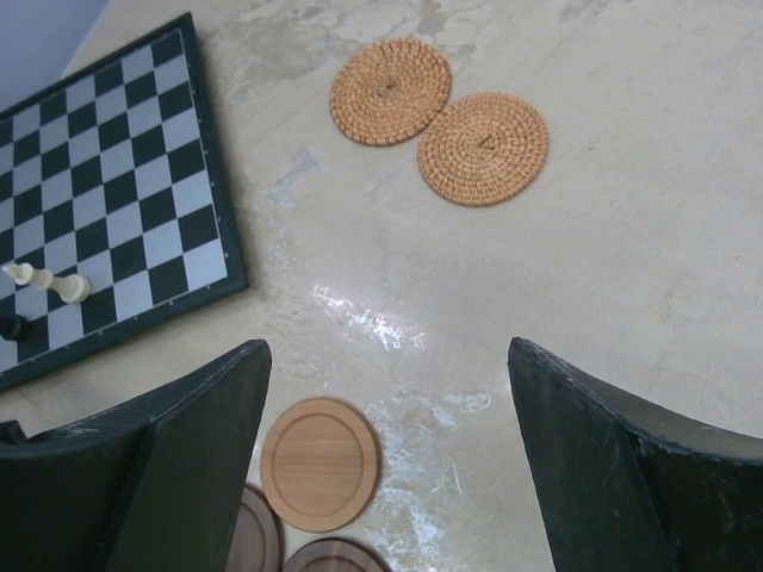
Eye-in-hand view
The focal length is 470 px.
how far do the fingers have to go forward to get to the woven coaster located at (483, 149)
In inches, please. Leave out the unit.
9.3

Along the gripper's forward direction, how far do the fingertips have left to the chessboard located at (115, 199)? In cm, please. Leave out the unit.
25.8

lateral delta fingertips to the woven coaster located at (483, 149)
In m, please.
0.073 right

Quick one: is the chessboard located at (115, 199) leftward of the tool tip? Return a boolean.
true

